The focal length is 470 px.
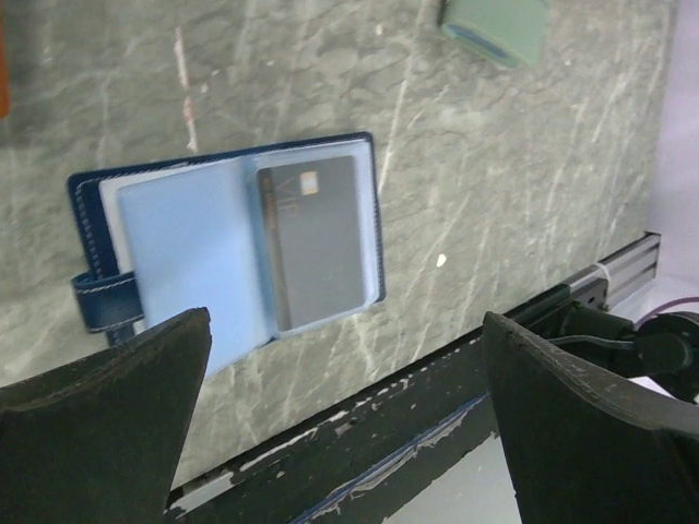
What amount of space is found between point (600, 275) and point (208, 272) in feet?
1.58

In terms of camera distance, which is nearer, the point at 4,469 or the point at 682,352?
the point at 4,469

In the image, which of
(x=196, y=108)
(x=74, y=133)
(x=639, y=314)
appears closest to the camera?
(x=74, y=133)

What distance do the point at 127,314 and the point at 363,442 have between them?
0.669 feet

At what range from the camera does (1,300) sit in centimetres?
18.0

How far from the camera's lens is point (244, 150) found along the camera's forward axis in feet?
0.74

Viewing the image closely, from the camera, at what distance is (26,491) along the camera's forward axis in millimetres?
70

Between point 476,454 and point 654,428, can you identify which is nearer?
point 654,428

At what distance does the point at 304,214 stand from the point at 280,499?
0.18m

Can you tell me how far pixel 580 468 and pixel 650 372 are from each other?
1.288 feet

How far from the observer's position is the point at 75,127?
0.18m

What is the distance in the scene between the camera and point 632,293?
0.63 meters

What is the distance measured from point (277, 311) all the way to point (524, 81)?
0.27 meters

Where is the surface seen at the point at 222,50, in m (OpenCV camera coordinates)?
(-0.057, -0.094, 0.212)

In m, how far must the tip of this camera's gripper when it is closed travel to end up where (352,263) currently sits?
0.12

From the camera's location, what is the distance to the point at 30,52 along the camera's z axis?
169mm

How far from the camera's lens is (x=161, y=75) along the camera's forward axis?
7.81 inches

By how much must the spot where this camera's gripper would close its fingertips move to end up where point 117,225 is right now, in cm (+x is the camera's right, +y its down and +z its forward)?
(-8.8, -3.3, 3.5)

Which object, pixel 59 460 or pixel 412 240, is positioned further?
pixel 412 240

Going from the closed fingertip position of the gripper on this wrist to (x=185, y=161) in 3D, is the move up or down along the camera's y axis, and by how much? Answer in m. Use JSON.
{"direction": "up", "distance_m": 0.063}

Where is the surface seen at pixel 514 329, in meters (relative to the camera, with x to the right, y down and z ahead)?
(0.043, 0.017, 0.121)

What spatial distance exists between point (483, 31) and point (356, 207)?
5.40 inches

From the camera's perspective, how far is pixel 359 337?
12.15 inches

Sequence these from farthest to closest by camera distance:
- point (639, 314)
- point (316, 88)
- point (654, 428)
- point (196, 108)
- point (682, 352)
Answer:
point (639, 314) → point (682, 352) → point (316, 88) → point (196, 108) → point (654, 428)

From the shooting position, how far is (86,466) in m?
0.09

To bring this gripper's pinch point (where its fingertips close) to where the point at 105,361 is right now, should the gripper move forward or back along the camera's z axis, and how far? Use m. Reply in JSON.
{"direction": "back", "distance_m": 0.050}

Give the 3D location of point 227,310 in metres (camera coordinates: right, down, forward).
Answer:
(-0.057, 0.023, 0.223)
